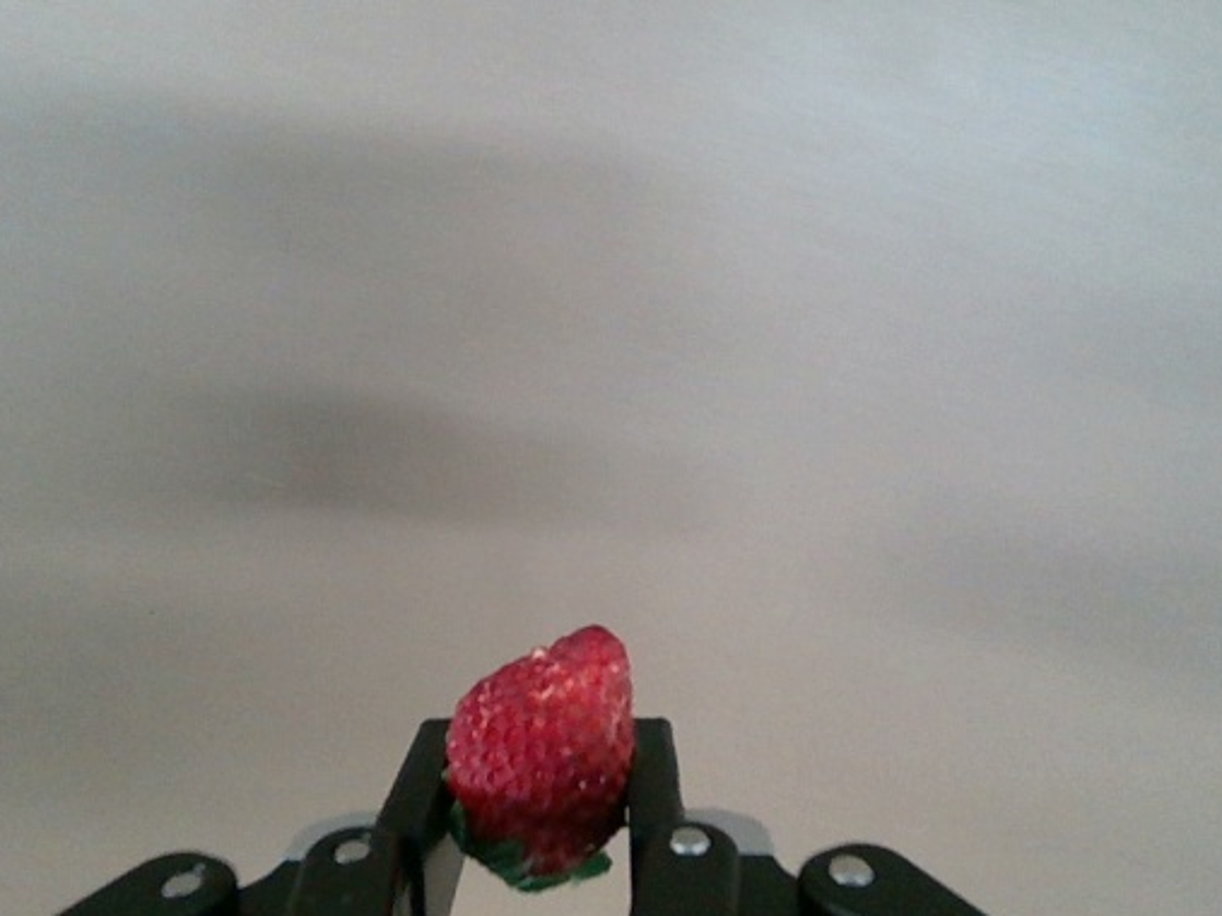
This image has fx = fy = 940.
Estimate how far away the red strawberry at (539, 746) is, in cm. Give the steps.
Physical size ≈ 3.3 cm
Edge pixels: (539, 649), (539, 888)
Size in pixels = 888 − 649 = 239 px
Distance from the camera = focal length × physical size ÷ size in pixels = 940 × 3.3 ÷ 239 = 13.0 cm
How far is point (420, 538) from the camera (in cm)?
32.5
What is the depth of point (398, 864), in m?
0.116
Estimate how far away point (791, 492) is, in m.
0.315
